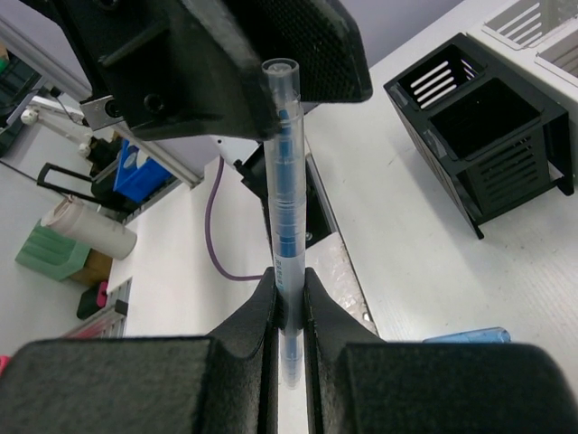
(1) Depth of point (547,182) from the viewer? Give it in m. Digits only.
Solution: 0.382
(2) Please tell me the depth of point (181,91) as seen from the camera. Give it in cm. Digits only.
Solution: 10.2
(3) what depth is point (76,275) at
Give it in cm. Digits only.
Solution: 237.7
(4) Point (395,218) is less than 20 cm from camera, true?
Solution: No
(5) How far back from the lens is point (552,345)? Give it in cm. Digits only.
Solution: 32.8
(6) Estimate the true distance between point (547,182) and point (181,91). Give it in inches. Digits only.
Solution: 16.4
